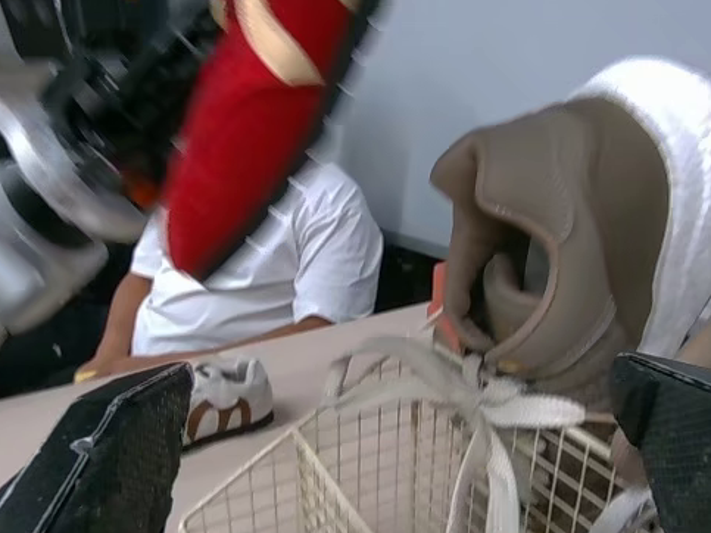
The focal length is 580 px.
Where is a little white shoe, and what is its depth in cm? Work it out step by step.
Position in the image: (230, 396)
Edge pixels: (219, 361), (229, 431)
Apparent size = √((229 − 219)² + (431 − 361)²) = 71 px
Real size ≈ 6.5 cm
Distance from the camera = focal length × real size ÷ apparent size = 580 × 6.5 ÷ 71 = 53.1 cm
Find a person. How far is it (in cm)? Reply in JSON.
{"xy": [326, 261], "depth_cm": 93.4}
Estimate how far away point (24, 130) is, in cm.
21.0
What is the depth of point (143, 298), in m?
1.014
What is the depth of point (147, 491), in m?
0.080
